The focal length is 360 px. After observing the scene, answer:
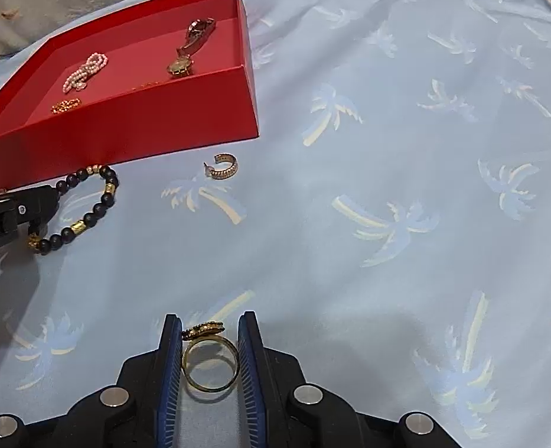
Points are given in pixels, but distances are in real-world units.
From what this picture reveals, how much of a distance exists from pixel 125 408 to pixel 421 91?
9.95 inches

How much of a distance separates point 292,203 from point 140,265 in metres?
0.080

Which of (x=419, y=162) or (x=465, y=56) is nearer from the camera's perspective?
(x=419, y=162)

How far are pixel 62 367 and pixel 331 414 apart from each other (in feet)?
0.402

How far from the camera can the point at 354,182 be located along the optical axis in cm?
18.4

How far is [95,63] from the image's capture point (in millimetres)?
334

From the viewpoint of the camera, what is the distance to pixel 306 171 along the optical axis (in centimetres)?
19.4

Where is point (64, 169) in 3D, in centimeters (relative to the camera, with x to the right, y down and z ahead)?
(-14.4, -4.0, 22.0)

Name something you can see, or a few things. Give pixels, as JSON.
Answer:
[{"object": "bracelet", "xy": [97, 209]}, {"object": "gold ring", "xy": [203, 330]}]

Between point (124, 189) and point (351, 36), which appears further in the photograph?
point (351, 36)

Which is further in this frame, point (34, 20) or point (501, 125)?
point (34, 20)

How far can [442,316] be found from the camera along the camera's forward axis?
0.131 m

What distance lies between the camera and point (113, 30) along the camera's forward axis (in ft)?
1.165

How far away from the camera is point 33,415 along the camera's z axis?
4.53 inches

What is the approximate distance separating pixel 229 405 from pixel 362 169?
0.435ft

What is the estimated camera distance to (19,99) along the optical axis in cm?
28.9

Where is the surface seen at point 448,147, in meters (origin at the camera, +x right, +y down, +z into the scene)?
(0.103, -0.044, 0.195)

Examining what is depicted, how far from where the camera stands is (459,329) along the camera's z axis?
12.6cm
